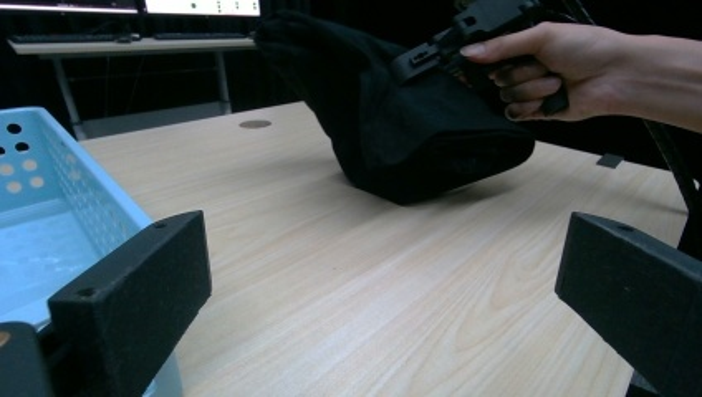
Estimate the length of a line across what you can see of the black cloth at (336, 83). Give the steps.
True size ≈ 24.2 cm
Edge pixels: (257, 29), (476, 181)
Size in pixels = √((476 - 257)² + (181 - 29)²) = 267 px
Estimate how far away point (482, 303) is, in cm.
22.1
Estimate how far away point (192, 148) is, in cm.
46.8
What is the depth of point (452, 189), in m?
0.341
